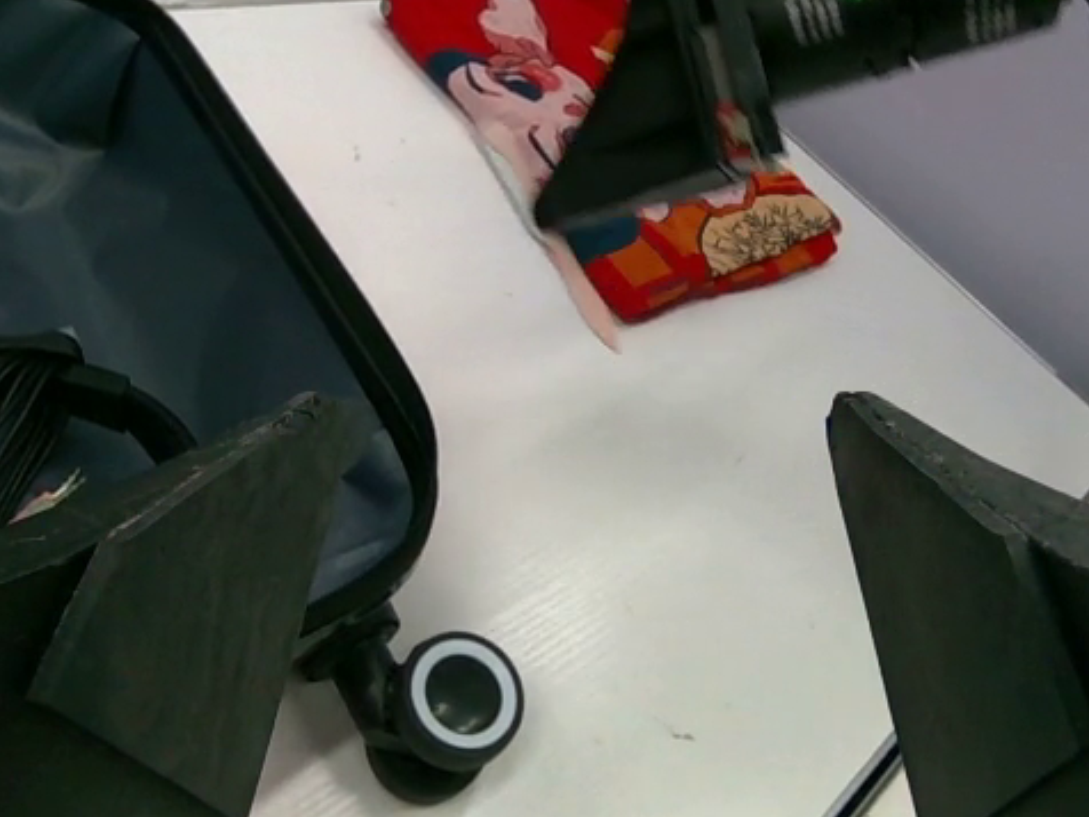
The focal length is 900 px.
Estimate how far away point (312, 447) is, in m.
0.136
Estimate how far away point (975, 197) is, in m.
0.874
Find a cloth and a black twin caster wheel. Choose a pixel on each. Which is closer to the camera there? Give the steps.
Cloth: at (518, 56), depth ≈ 79.1 cm
Black twin caster wheel: at (438, 715), depth ≈ 36.2 cm
Comparison: 36.2 < 79.1
Closer: black twin caster wheel
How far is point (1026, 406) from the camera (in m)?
0.754
